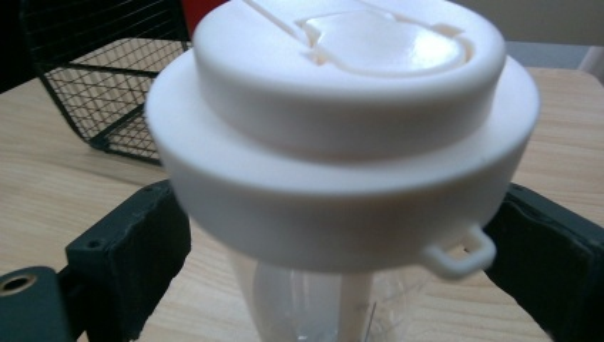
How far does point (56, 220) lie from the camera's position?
26.2cm

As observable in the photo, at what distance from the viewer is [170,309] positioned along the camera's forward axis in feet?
0.653

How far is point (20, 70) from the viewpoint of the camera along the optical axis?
96.9 centimetres

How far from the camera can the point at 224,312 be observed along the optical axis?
0.197 meters

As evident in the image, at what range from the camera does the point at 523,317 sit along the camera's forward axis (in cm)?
18.6

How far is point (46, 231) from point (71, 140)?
0.471ft

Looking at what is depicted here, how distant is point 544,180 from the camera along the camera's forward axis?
10.66 inches

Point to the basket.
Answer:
(100,79)

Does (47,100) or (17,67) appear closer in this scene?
(47,100)

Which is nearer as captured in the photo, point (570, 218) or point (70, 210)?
point (570, 218)

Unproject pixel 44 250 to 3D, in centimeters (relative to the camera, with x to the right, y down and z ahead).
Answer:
(-20.0, 6.2, 23.9)

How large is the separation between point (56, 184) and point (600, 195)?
485mm

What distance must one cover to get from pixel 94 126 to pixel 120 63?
22.3 cm

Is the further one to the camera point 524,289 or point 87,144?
point 87,144

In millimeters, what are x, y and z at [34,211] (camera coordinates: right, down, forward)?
(-235, 36, 271)

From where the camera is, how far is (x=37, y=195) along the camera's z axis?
286 mm

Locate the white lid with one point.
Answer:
(342,128)

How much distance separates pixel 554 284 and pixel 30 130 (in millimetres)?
500

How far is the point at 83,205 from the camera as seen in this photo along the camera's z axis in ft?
0.898
